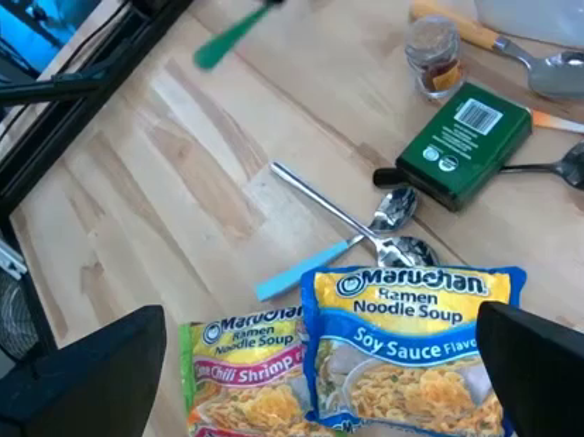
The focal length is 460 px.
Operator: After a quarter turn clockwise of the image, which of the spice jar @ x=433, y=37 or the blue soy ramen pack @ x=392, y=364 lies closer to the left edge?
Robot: the blue soy ramen pack
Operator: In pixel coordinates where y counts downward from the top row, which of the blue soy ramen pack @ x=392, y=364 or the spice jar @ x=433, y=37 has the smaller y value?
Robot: the spice jar
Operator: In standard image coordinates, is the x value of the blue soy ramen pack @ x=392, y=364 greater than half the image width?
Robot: yes
